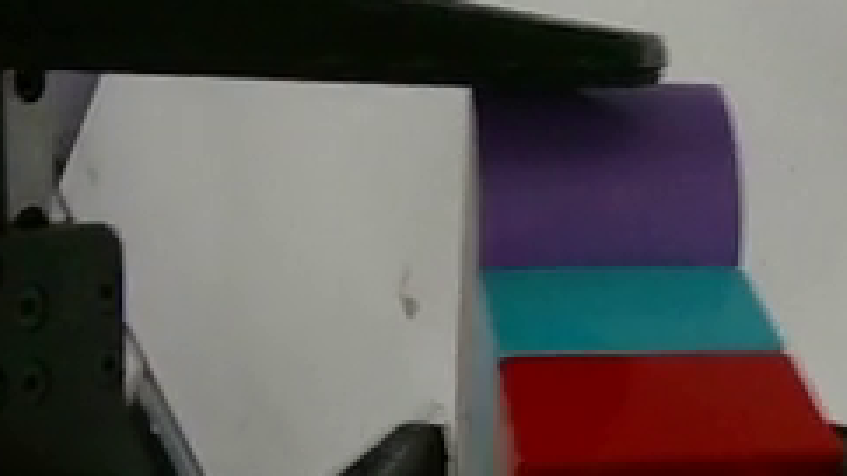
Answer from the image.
Measured end to end, the purple half-round brick at (x=589, y=176) is approximately 3 cm.
The breadth of the purple half-round brick at (x=589, y=176) is about 2 cm.
From the lens, the blue brick at (x=558, y=309) is about 15 cm away.
The purple half-round brick at (x=589, y=176) appears at a camera distance of 16 cm.
